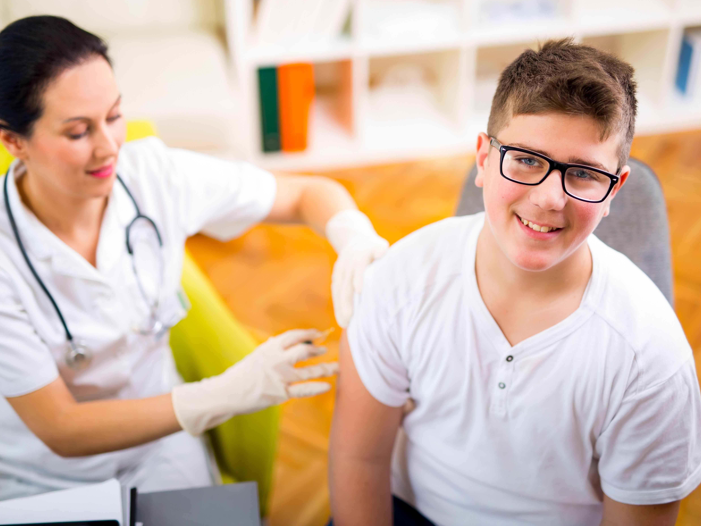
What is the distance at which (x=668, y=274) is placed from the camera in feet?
3.82

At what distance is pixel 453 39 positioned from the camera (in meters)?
2.85

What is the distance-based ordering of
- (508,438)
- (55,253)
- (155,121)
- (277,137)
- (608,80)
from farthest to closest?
1. (277,137)
2. (155,121)
3. (55,253)
4. (508,438)
5. (608,80)

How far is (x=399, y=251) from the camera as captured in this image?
1076 millimetres

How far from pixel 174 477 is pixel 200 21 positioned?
2.13m

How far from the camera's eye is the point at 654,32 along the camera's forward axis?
10.2 ft

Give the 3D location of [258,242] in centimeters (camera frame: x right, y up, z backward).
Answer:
(-35, 8, -264)

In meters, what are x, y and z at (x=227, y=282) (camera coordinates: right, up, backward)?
(-0.44, -0.07, -2.45)

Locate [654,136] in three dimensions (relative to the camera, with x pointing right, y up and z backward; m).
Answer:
(1.38, 0.57, -3.17)

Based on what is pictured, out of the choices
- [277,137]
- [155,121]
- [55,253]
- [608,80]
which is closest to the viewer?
[608,80]

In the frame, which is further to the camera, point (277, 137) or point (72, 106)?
point (277, 137)

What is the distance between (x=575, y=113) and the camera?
2.68 ft

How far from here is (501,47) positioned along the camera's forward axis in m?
3.31

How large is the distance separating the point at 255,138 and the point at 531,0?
4.37 feet

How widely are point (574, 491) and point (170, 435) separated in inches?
29.7

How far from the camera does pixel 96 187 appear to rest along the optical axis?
120cm

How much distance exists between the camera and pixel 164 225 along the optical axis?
4.49 ft

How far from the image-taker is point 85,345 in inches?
48.6

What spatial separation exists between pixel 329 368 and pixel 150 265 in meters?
0.42

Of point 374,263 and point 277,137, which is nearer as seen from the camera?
point 374,263

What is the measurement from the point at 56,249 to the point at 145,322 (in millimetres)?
221

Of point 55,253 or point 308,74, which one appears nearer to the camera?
point 55,253

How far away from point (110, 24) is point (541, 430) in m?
2.48
